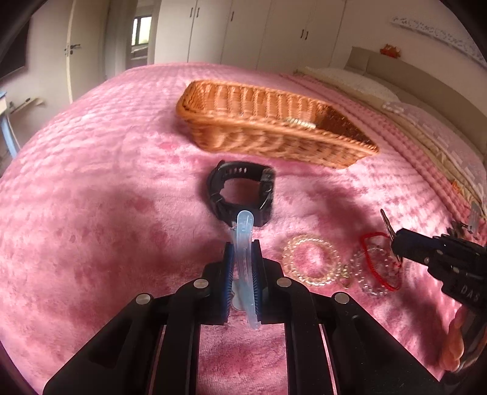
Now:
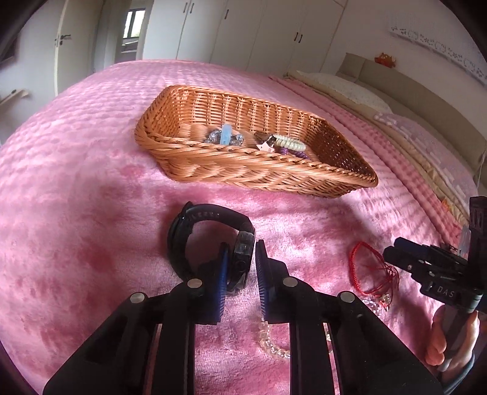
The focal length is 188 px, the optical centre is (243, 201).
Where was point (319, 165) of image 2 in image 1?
[324, 132]
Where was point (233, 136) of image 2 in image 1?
hidden
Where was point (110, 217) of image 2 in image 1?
[153, 176]
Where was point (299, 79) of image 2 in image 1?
[308, 74]
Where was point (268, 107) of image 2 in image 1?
[280, 96]
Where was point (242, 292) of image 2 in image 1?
[267, 227]
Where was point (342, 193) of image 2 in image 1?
[349, 163]
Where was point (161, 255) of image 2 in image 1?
[199, 200]
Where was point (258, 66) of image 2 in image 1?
[268, 65]
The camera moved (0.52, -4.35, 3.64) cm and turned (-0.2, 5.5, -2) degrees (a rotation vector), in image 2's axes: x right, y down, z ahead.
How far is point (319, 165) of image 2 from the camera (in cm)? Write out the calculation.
Match in image 1: (324, 132)
Lens distortion: too large to triangulate
Estimated depth ≈ 16.9 cm
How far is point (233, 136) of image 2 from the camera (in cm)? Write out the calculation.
Match in image 1: hidden, so can't triangulate
Estimated depth ≈ 23.1 cm
